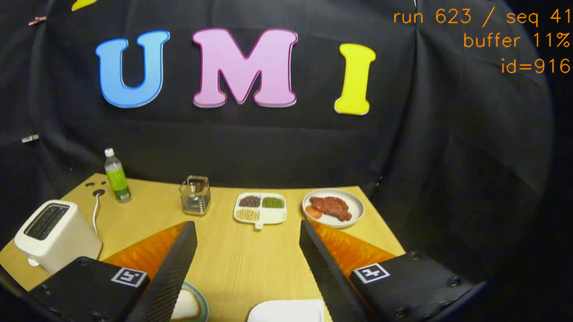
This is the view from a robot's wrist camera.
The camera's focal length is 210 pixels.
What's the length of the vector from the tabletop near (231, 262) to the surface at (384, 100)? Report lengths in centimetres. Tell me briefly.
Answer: I'd say 87.1 cm.
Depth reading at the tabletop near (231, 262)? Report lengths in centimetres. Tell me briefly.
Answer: Its depth is about 44.7 cm.
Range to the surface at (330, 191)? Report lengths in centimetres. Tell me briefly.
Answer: Looks like 74.9 cm.
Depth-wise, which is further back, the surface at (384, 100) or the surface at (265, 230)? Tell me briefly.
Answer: The farther one is the surface at (384, 100).
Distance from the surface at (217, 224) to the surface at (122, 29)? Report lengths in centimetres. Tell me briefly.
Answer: They're about 91.1 cm apart.
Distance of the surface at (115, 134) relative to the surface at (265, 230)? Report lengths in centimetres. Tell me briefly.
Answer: approx 74.1 cm
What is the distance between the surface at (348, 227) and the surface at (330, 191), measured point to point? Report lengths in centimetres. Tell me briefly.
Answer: It comes to 18.6 cm.
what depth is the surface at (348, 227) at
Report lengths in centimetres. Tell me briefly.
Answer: I'd estimate 60.0 cm.
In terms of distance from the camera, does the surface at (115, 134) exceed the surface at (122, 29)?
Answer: Yes
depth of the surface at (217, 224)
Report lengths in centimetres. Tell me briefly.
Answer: I'd say 57.9 cm.
